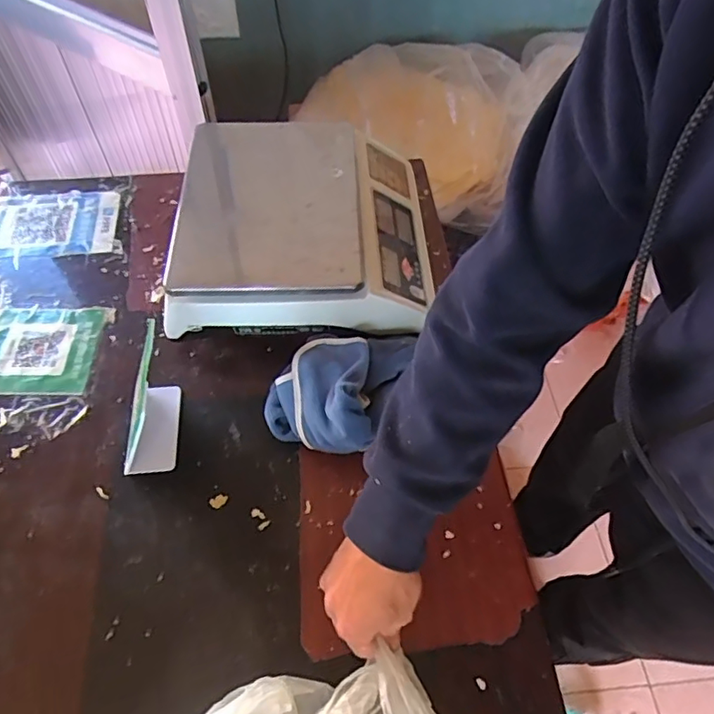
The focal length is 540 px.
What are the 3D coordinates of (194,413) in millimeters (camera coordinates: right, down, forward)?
(-199, 70, 662)

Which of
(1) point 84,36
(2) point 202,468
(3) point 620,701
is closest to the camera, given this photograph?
(2) point 202,468

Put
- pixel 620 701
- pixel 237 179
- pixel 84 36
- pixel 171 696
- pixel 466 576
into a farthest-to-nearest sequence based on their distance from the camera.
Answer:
pixel 620 701
pixel 84 36
pixel 237 179
pixel 466 576
pixel 171 696

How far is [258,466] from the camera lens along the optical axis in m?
0.63

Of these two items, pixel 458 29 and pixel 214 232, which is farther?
pixel 458 29

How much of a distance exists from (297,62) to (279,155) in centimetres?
76.7

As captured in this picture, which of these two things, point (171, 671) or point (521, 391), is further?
point (171, 671)

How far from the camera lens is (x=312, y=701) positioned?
488 mm

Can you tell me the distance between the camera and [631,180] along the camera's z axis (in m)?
0.28

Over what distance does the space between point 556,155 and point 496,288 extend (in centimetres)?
8.5

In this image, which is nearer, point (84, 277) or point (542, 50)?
point (84, 277)

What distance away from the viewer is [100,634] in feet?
1.73

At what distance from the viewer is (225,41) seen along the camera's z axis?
1.36 metres

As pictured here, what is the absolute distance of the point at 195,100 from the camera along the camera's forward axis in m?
1.45

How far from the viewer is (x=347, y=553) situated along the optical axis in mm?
467

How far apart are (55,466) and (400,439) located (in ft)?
1.41

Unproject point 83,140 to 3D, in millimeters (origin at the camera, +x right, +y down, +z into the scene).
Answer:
(-843, -668, 1654)

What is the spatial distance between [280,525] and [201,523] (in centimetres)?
8.6

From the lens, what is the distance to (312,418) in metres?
0.60

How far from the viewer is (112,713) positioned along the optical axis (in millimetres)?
498

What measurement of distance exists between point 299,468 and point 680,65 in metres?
0.51

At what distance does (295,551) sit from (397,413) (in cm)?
23.5

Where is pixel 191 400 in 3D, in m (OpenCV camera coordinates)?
(-0.206, 0.054, 0.672)
